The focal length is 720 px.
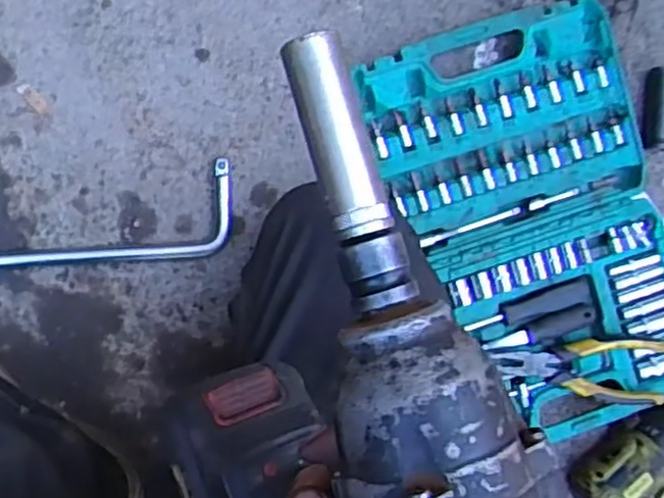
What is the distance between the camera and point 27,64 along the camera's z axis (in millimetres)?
637

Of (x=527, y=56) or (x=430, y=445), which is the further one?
(x=527, y=56)

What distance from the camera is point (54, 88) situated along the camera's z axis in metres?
0.642

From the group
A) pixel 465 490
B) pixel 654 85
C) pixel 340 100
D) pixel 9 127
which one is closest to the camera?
pixel 465 490

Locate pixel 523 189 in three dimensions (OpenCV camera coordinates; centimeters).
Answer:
(17.7, -5.5, 67.7)

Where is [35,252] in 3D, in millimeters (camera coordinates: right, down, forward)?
(-270, 3, 649)

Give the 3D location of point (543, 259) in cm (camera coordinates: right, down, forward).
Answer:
(19.7, 1.0, 68.2)

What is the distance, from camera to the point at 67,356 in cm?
66.1

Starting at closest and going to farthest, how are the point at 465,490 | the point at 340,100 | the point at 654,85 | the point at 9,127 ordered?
the point at 465,490
the point at 340,100
the point at 9,127
the point at 654,85

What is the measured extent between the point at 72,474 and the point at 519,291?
0.420m

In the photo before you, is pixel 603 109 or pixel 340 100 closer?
pixel 340 100

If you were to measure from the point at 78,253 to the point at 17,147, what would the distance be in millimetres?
108

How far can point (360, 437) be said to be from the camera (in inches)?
8.37

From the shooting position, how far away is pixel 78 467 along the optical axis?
55.9 centimetres

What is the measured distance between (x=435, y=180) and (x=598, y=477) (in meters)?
0.329

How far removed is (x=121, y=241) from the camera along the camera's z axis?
0.658 metres

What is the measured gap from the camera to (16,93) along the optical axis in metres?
0.638

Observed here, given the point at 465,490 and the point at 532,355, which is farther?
the point at 532,355

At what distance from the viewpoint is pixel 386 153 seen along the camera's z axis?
66.2 centimetres

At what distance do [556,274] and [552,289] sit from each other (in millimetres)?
15

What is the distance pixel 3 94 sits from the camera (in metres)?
0.638

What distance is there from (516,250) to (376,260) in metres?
0.487

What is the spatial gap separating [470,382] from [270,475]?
0.174 m
